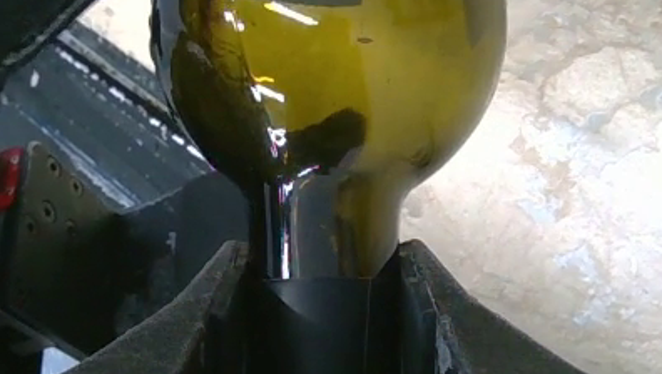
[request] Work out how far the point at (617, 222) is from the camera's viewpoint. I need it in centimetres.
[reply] 28.5 centimeters
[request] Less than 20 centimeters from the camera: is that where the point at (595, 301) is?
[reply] no
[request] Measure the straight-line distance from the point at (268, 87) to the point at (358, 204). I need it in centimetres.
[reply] 2.6 centimeters
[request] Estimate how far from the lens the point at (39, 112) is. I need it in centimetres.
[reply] 49.7 centimeters
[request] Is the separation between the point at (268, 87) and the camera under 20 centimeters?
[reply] yes
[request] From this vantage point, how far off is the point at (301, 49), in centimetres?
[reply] 12.2 centimeters
